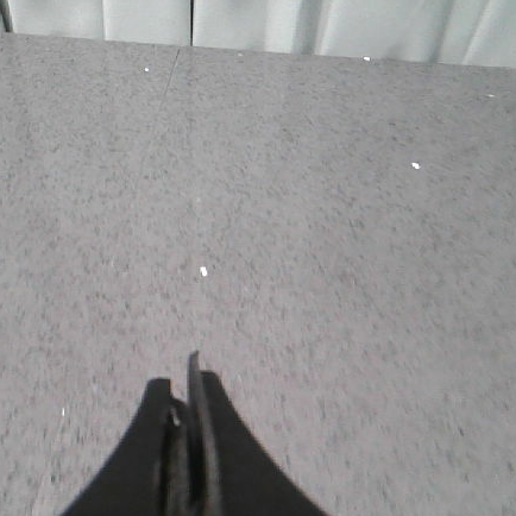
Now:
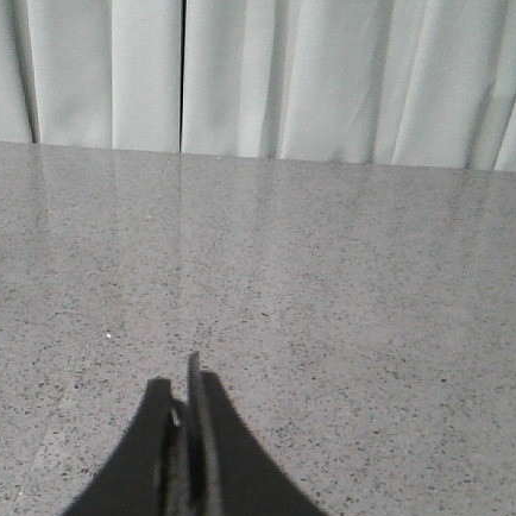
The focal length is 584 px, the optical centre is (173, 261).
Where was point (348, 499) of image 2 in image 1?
out of view
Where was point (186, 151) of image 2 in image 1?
[198, 45]
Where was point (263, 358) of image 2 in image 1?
[285, 432]
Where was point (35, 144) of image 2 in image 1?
[7, 34]
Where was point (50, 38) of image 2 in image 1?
out of view
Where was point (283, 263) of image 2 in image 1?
[316, 254]
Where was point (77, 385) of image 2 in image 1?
[54, 483]
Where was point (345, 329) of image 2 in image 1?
[391, 379]
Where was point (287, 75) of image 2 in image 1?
out of view
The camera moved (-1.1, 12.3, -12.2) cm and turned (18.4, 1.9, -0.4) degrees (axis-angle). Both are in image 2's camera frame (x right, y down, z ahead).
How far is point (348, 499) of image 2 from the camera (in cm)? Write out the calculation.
In image 1: out of view, so can't triangulate
Depth ≈ 29.9 cm
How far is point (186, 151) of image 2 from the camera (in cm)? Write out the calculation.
In image 1: (198, 45)
Lens distortion: small
Without the rotation = (198, 45) rotated by (-18.4, -1.9, 0.4) degrees = (178, 242)
Shift in y = 242 − 151 = 91 px
Pixels from centre = 242 − 261 = -19 px
Depth = (focal length × move down − pixels from centre × move ahead) / shift = (584 × 12.3 − (-19) × (-12.2)) / 91 = (7183.2 − 231.8) / 91 = 6951.4 / 91 = 76.4 cm
